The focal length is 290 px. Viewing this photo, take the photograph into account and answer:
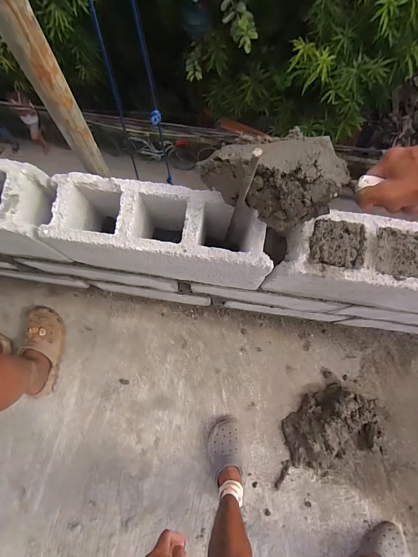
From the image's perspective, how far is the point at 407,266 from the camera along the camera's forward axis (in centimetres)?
49.9

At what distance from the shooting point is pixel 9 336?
1.02 metres

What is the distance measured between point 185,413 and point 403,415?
811 millimetres

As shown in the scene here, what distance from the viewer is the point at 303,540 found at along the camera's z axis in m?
0.93

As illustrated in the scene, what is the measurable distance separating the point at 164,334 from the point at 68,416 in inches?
17.36

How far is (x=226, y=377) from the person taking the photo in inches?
40.96

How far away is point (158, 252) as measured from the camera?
48.5 cm

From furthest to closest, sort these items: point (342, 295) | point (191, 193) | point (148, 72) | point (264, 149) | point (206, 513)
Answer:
1. point (148, 72)
2. point (206, 513)
3. point (342, 295)
4. point (191, 193)
5. point (264, 149)

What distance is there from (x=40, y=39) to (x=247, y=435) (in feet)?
3.65

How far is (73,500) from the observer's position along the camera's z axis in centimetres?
94.0

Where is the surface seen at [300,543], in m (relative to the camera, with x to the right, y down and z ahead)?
(0.321, 0.932, 0.931)

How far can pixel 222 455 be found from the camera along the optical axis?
36.68 inches

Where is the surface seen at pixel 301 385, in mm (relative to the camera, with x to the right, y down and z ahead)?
(344, 403, 1040)

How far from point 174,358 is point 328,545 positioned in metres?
0.84

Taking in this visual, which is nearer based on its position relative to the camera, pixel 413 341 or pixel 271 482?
pixel 271 482

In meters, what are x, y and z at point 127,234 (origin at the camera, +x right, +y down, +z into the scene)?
(-0.134, -0.069, 0.488)

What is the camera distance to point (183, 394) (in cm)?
102.3

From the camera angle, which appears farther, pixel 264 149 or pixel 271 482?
pixel 271 482

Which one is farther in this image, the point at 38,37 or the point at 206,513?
the point at 206,513

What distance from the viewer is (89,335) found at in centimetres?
105.8

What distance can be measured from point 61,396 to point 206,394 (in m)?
0.51

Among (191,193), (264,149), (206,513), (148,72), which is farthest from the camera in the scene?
(148,72)

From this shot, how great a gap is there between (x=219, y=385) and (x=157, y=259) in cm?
68.6
